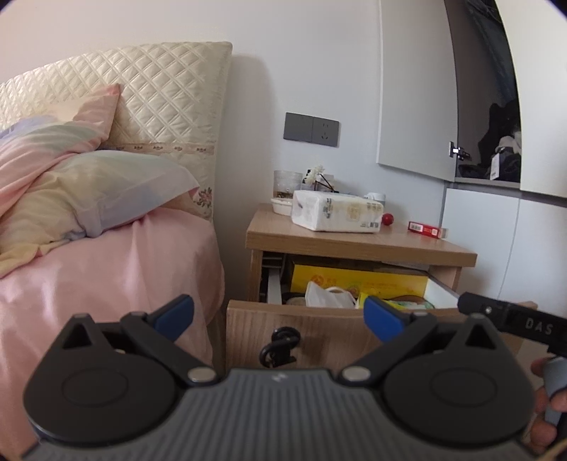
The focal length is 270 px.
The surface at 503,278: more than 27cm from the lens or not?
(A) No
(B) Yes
B
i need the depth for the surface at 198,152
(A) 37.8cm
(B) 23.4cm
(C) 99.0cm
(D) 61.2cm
D
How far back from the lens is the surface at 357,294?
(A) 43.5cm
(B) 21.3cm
A
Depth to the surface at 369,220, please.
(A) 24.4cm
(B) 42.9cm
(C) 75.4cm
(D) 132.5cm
B
